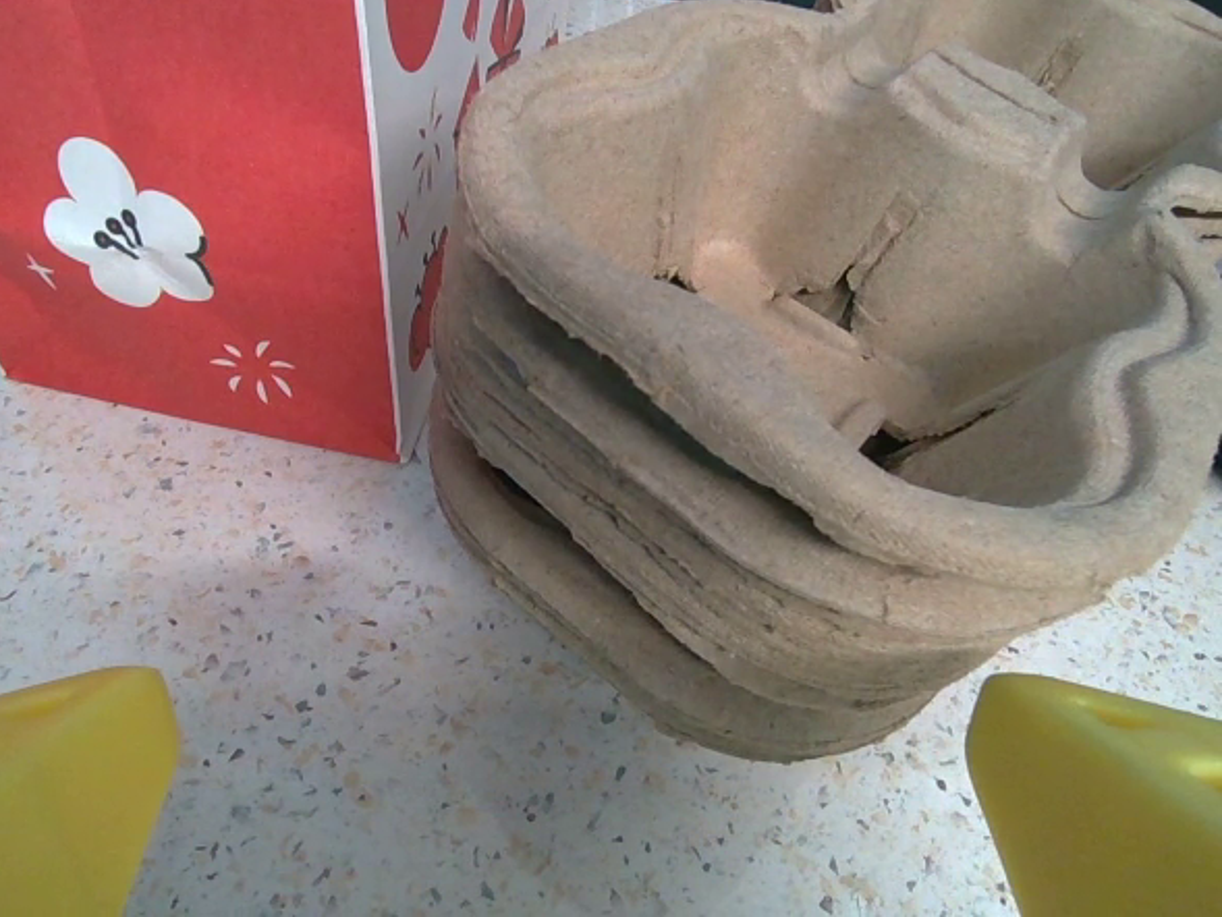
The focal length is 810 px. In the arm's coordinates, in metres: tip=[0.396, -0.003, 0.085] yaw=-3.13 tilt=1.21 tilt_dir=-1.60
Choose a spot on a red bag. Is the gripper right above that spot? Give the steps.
Red bag: pixel (173, 129)
Going straight down, the gripper lands at: (523, 873)
Offset right in the image ≈ -0.073 m
Offset up in the image ≈ 0.097 m
Image right, in the arm's axes = (cos(yaw), sin(yaw)) = (cos(-3.13), sin(-3.13)) = (-1.000, -0.012)
Image up, in the arm's axes = (-sin(yaw), cos(yaw)) = (0.012, -1.000)
Move = offset right * image right + offset up * image up = -0.073 * (-1.000, -0.012) + 0.097 * (0.012, -1.000) = (0.074, -0.096) m
New position = tip + move = (0.396, -0.003) + (0.074, -0.096) = (0.470, -0.099) m
Distance to move = sqrt(0.074^2 + (-0.096)^2) = 0.121 m
Lined up (within 0.02 m)? 0.121 >= 0.02, so no
